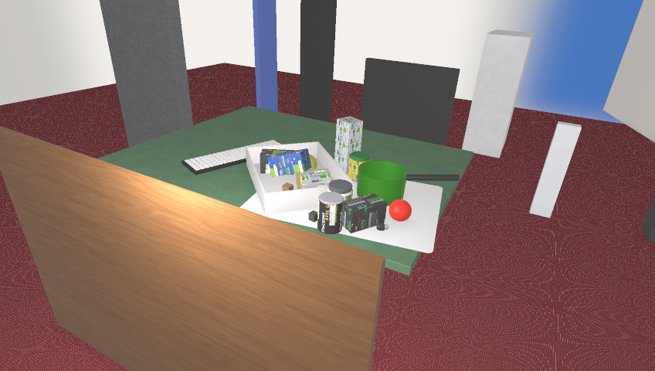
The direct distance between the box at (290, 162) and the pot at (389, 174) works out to 0.4 m.
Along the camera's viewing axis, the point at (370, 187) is 1.3 m out.
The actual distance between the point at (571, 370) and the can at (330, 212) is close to 1.2 m.
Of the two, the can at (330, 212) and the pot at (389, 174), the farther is the pot.
